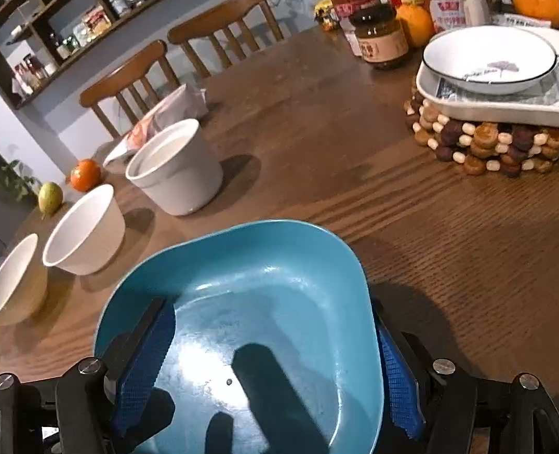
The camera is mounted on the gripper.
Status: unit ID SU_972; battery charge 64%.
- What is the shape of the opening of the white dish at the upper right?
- Round.
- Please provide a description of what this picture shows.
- A robotic gripper is positioned at a large blue container on a wooden table, with white cups or bowls, jars and other household items around it and wooden chairs in the background.
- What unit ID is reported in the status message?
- SU_972.
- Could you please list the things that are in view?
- A blue container, white cups or bowls, a white dish, a beaded trivet, jars, orange and green round objects, wooden chairs, a wooden table and a gripper are in view.
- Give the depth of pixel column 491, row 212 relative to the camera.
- 16.2 cm.
